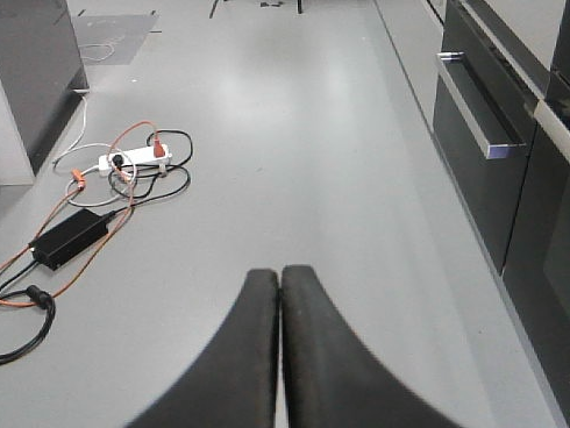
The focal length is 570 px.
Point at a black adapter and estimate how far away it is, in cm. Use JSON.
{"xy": [71, 237], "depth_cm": 144.2}
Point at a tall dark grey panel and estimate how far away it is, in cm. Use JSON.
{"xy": [12, 23], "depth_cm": 167.4}
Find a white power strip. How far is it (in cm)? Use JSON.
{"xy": [135, 155], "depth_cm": 178.9}
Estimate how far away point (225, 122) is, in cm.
200.5
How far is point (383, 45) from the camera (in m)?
2.49
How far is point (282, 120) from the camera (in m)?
2.00
